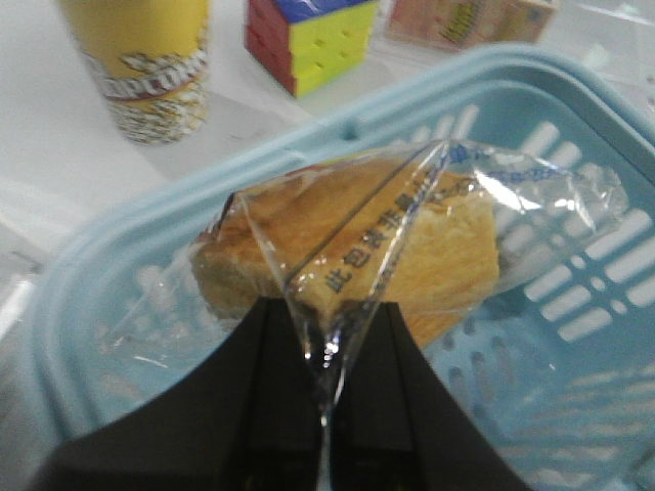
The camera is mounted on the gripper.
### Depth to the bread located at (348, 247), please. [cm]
roughly 11.2 cm

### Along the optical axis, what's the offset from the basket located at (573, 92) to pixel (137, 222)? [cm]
roughly -7.1 cm

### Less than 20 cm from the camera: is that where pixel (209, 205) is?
no

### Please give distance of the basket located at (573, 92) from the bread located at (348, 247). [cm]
roughly 23.8 cm

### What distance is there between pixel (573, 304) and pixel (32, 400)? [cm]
roughly 32.8 cm

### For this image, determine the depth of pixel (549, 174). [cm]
roughly 16.1 cm

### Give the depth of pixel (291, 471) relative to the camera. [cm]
roughly 7.3 cm

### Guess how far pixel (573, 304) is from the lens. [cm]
roughly 35.5 cm

